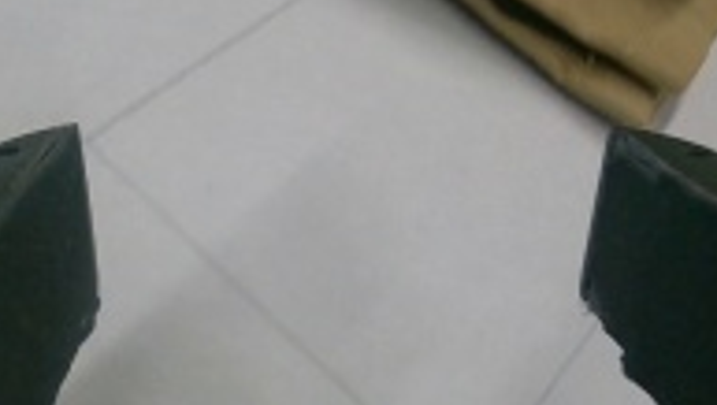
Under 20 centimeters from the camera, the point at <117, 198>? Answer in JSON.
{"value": true}
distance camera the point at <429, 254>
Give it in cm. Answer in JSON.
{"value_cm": 15.7}
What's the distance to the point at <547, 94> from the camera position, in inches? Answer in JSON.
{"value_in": 7.4}
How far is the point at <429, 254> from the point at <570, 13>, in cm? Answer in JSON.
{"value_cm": 7.6}
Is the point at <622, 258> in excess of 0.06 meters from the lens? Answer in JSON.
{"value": true}
